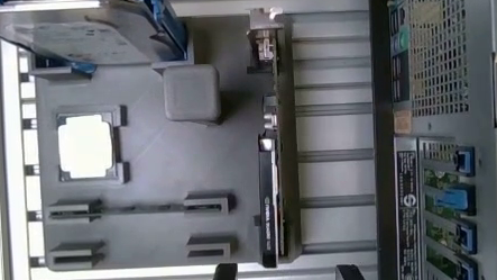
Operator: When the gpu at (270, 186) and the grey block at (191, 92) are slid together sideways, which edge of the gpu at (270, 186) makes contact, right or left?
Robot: Left
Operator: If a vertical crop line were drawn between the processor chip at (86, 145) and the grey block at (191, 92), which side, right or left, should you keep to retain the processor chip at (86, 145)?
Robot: Left
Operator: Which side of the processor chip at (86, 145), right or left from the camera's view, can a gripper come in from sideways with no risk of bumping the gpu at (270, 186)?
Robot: Left
